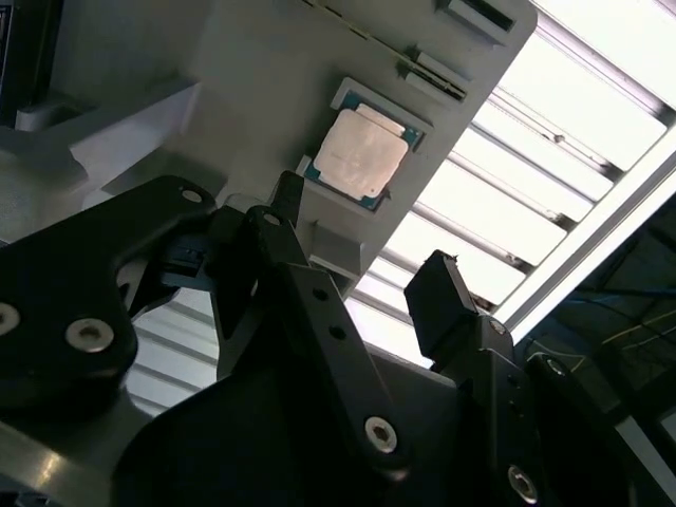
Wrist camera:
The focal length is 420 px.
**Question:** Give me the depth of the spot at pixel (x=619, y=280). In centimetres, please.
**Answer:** I'd say 120.3 centimetres.

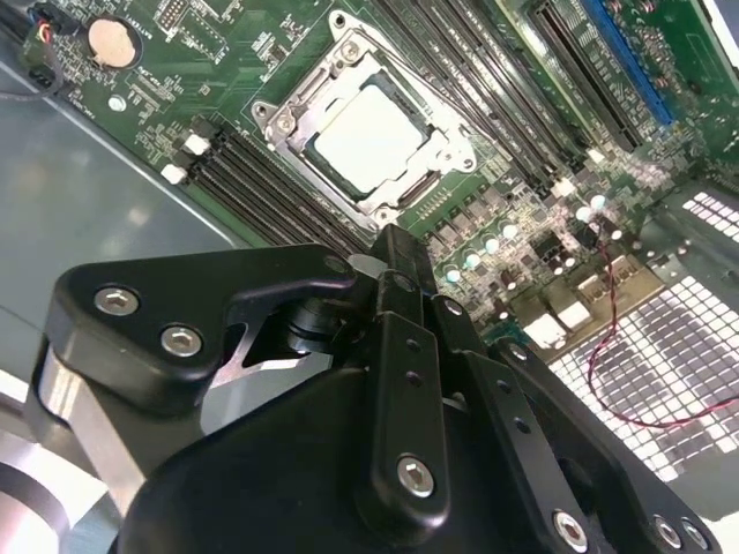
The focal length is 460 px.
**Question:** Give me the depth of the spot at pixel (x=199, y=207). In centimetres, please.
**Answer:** I'd say 25.4 centimetres.

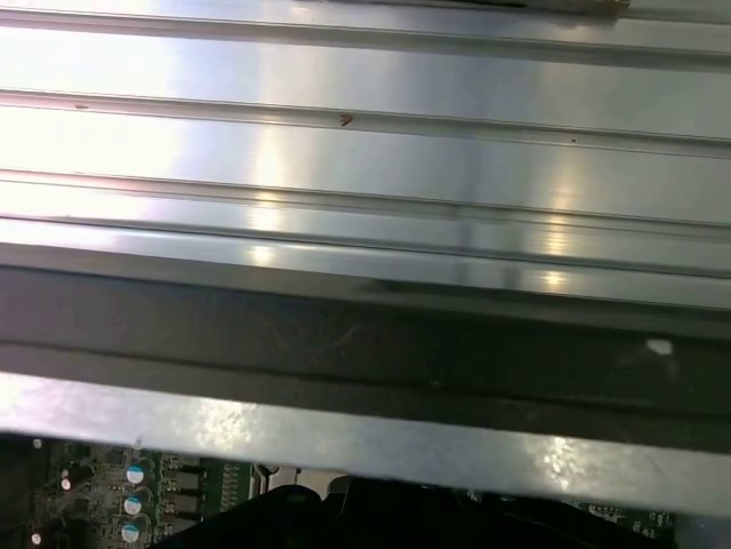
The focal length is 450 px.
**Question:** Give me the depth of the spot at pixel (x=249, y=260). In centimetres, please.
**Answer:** I'd say 22.9 centimetres.

